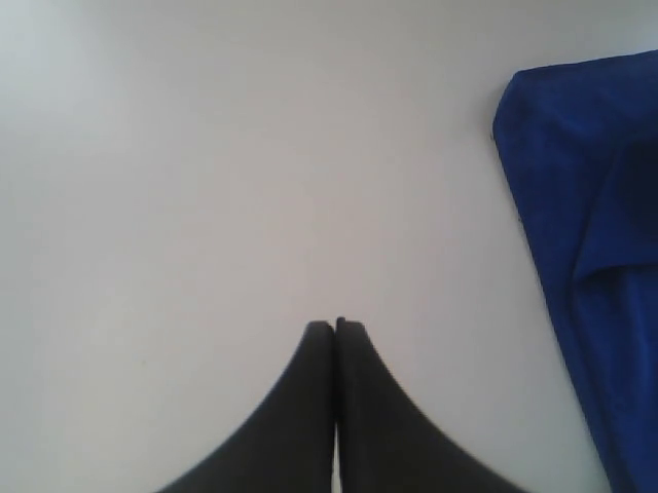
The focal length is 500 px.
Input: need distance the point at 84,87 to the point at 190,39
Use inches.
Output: 3.4
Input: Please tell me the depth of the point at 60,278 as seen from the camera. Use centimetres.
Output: 32.2
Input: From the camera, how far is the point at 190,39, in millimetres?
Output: 392
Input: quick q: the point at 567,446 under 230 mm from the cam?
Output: no
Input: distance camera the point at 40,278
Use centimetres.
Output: 32.1
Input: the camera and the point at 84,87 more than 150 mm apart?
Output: yes
